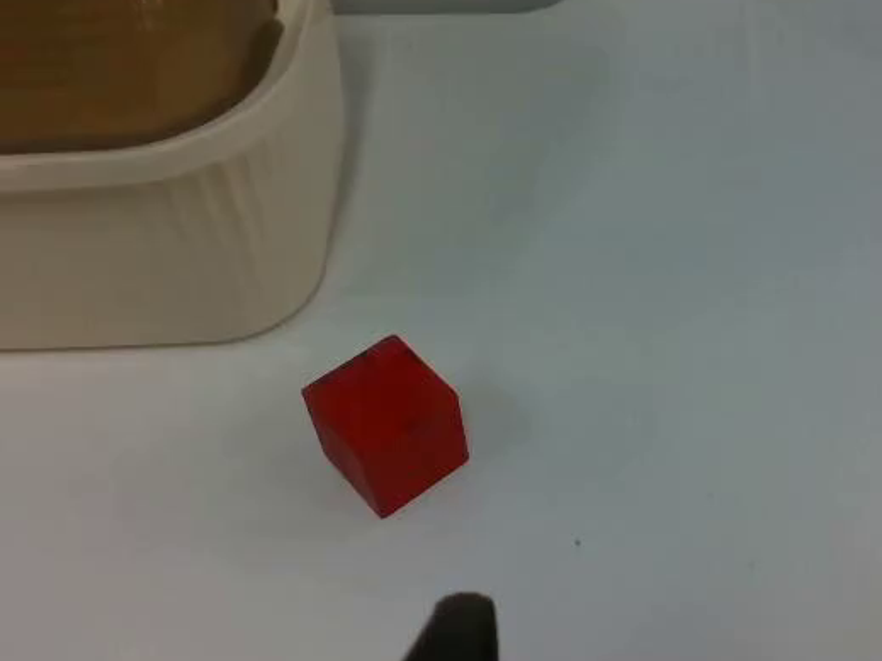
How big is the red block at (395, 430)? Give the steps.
True size: about 6.4 cm
Edge pixels: (350, 362), (432, 485)
Apparent size = sqrt((432 - 350)^2 + (485 - 362)^2) = 148 px
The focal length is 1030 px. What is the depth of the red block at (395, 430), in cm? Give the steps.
Distance from the camera = focal length * true size / apparent size = 1030 * 6.4 / 148 = 44.5 cm
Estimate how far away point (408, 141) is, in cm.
62.9
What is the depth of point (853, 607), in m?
0.410
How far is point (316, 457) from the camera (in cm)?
47.3
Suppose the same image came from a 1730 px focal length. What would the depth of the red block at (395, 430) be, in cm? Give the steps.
Distance from the camera = focal length * true size / apparent size = 1730 * 6.4 / 148 = 74.8 cm
